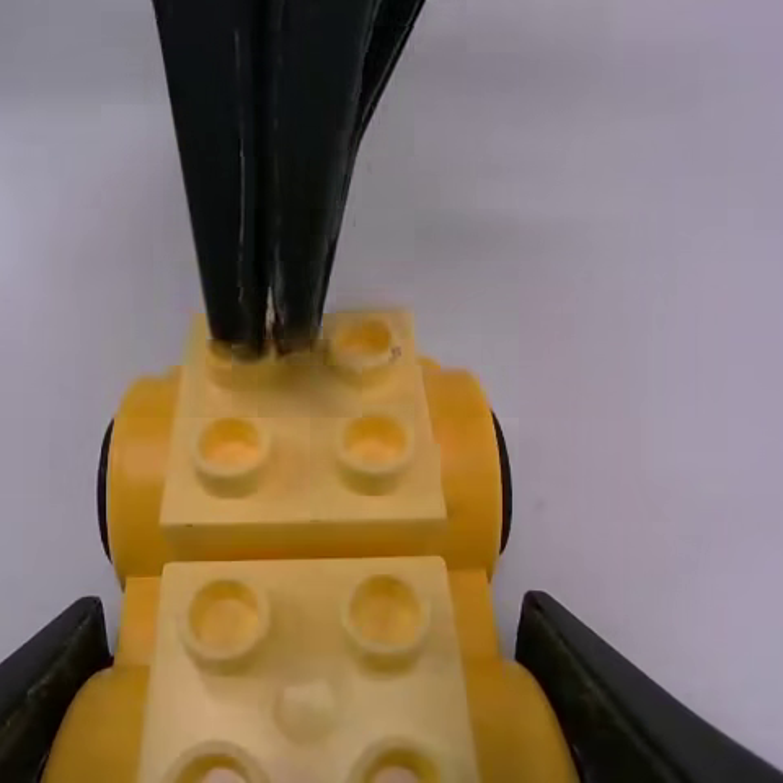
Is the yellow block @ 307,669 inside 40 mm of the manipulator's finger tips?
Yes
